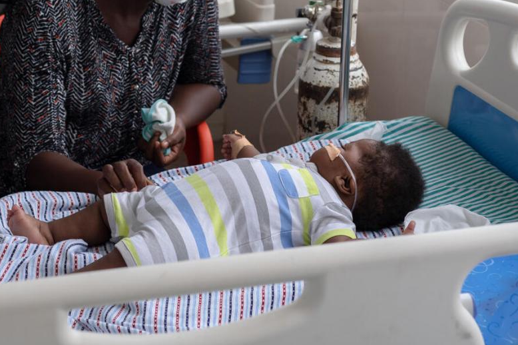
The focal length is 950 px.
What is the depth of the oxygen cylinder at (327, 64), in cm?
269.3
